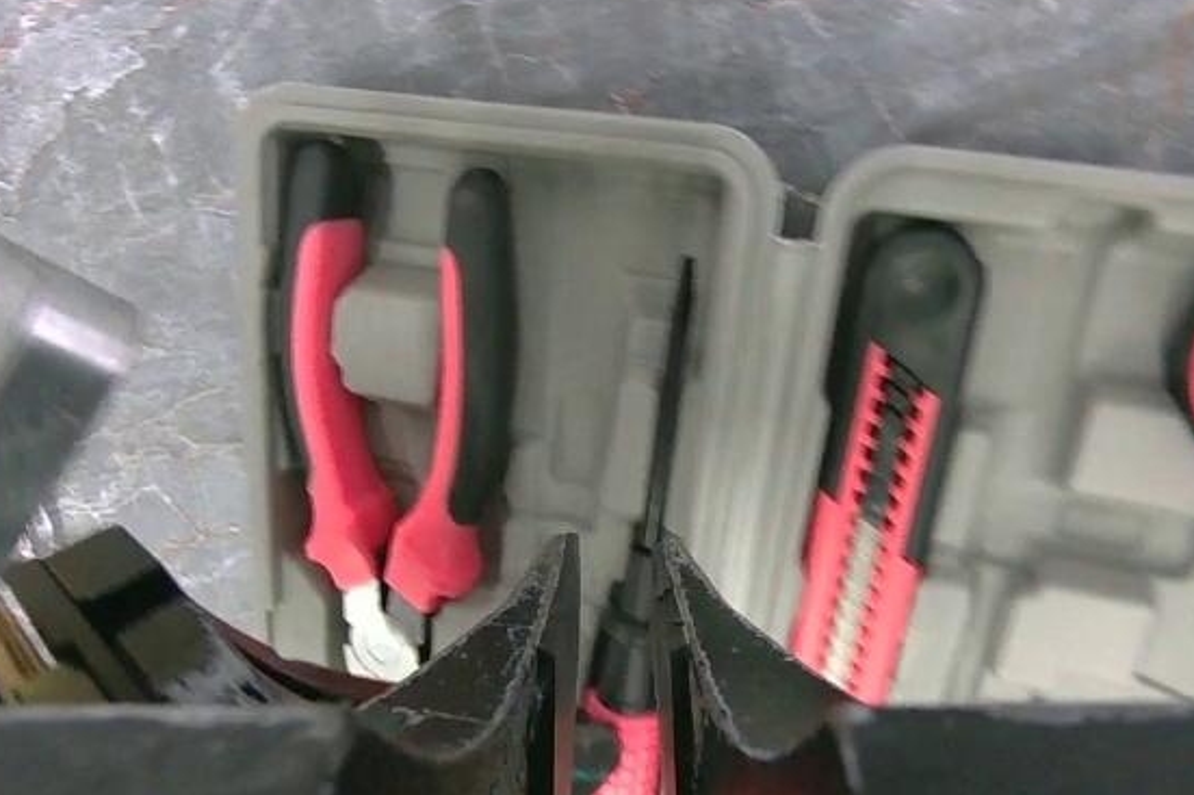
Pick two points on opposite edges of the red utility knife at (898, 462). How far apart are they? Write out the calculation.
True size ≈ 2.5 cm
Opposite edges: (825, 449), (944, 471)
Size in the image = sqrt((944 - 825)^2 + (471 - 449)^2) = 121 px
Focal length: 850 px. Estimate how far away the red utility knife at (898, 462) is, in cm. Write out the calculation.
Distance from the camera = focal length * true size / size in the image = 850 * 2.5 / 121 = 17.6 cm
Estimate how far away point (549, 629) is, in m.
0.10
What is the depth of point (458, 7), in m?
0.19
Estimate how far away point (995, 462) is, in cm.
18.1
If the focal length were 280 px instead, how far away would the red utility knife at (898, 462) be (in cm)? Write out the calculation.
Distance from the camera = focal length * true size / size in the image = 280 * 2.5 / 121 = 5.8 cm
